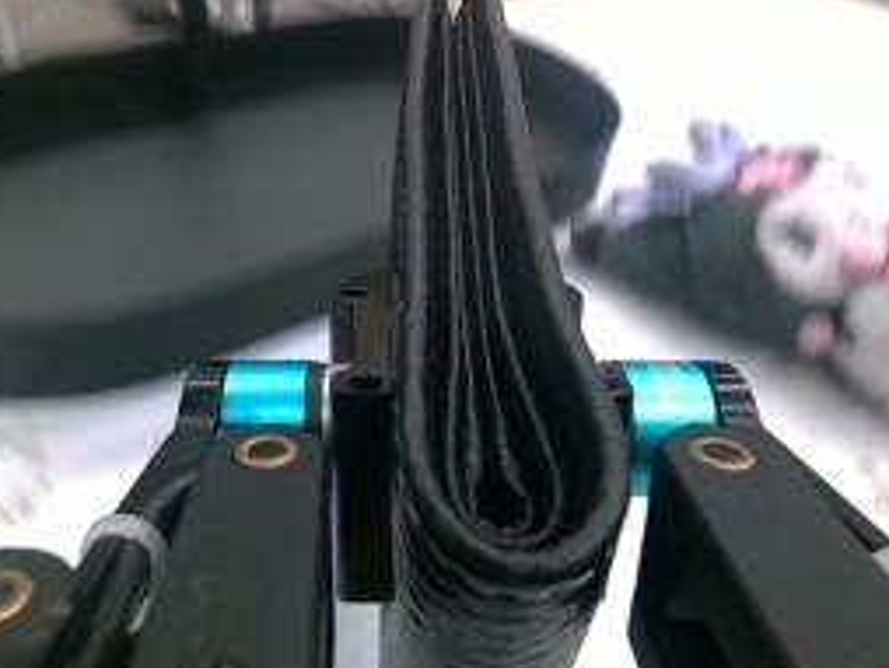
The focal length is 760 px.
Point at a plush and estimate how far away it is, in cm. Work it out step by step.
Location: (754, 236)
Edges: (778, 344), (864, 172)
Size in the image = √((864 − 778)² + (344 − 172)²) = 192 px
Actual size ≈ 5.8 cm
Depth = focal length × actual size / size in the image = 760 × 5.8 / 192 = 23.0 cm
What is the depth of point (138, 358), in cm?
19.9
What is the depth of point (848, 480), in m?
0.209
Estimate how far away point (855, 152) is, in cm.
37.1
